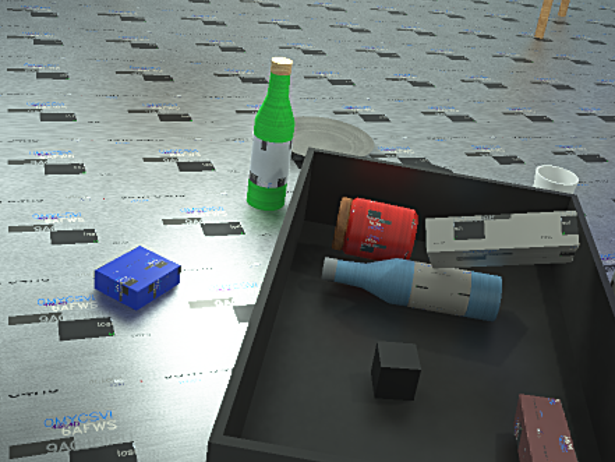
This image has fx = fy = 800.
is the jar at x=374, y=229 closer than 160 cm to the camera
(Y/N)
Y.
The surface at x=137, y=267 and the block at x=395, y=370: which of them is farther from the lens?
The surface at x=137, y=267.
Could you check which is nearer to the camera, the surface at x=254, y=317 or the surface at x=282, y=304?
The surface at x=254, y=317.
